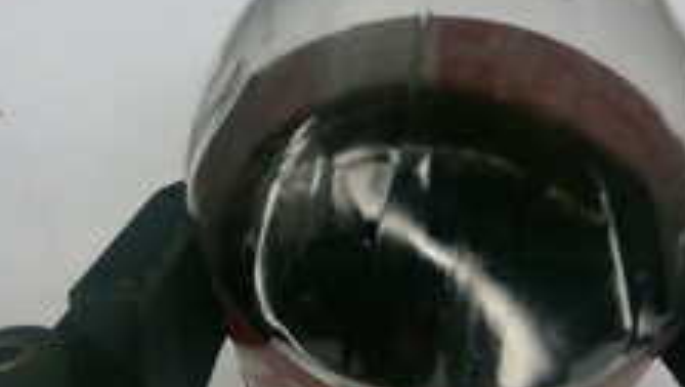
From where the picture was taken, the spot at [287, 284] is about 2.8 inches away.
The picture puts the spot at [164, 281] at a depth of 3.0 inches.
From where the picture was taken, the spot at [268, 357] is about 3.0 inches away.
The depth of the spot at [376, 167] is 2.7 inches.
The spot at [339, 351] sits 2.7 inches from the camera.
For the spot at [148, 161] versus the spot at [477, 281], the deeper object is the spot at [148, 161].
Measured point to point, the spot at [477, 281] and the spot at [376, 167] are 0.6 inches apart.
